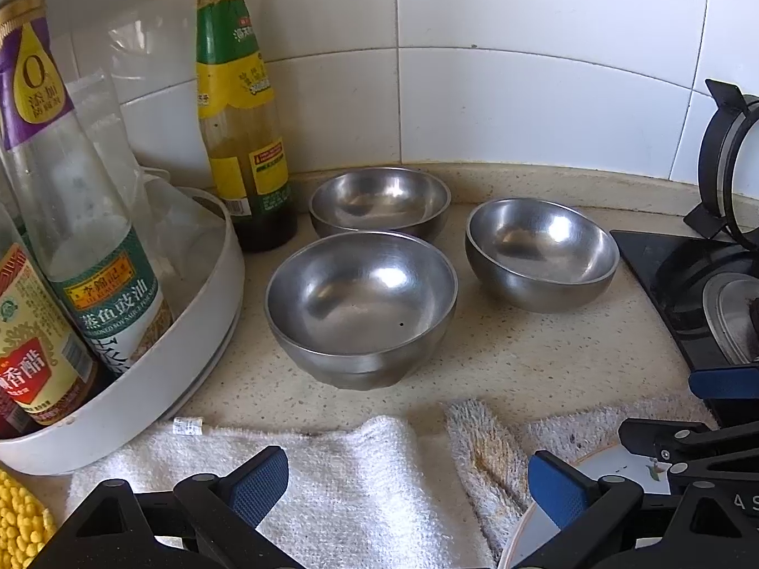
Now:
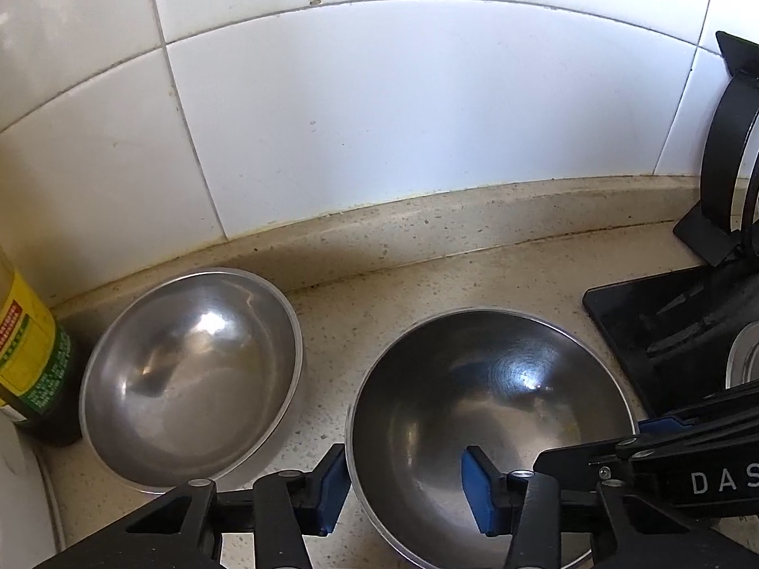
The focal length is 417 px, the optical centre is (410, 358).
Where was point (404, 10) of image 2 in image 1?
[515, 58]
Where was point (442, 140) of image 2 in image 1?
[529, 132]
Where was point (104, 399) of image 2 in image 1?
[322, 207]
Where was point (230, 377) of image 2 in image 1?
[399, 217]
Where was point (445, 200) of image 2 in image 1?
[528, 168]
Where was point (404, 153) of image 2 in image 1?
[508, 135]
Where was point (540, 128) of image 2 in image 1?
[587, 134]
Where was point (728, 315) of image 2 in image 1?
[713, 266]
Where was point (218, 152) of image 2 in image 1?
[410, 111]
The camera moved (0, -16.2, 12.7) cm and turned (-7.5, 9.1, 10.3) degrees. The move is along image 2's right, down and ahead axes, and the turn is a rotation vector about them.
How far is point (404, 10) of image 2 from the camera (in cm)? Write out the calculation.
Same point in image 1: (515, 58)
Lens distortion: too large to triangulate
Depth by eye: about 14.0 cm
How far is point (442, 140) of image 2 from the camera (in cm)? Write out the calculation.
Same point in image 1: (529, 132)
Lens distortion: too large to triangulate
Depth by eye: about 20.8 cm
